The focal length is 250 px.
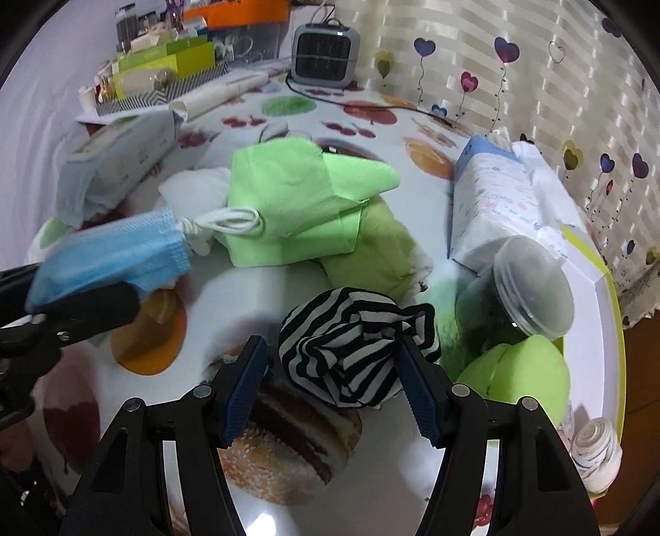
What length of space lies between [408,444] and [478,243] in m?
0.138

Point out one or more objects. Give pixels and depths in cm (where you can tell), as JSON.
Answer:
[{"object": "green-rimmed tray", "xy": [610, 313]}, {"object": "clear lidded jar", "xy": [519, 285]}, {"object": "balled black-and-white striped sock", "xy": [350, 346], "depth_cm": 11.2}, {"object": "tissue pack", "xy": [499, 198], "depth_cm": 13.5}]

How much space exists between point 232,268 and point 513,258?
17.5 centimetres

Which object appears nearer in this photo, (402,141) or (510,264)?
(510,264)

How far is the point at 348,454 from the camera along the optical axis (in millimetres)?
111

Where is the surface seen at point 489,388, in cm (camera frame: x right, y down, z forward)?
(7.5, 5.2, 9.2)

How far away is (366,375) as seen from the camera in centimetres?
10.7

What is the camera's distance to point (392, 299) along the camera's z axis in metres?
0.125

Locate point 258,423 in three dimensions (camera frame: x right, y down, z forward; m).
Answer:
(-0.037, 0.078, 0.114)

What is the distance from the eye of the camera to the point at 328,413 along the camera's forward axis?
12.2 cm

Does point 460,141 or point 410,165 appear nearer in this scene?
point 410,165

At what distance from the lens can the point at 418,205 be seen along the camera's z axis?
21.4cm

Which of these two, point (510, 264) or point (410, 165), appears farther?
point (410, 165)

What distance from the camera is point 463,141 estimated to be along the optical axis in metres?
0.324

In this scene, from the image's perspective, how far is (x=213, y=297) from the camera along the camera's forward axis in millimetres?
148

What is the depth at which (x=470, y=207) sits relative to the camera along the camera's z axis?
0.157 m

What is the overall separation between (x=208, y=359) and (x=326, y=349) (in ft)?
0.233

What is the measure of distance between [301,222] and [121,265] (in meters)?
0.088
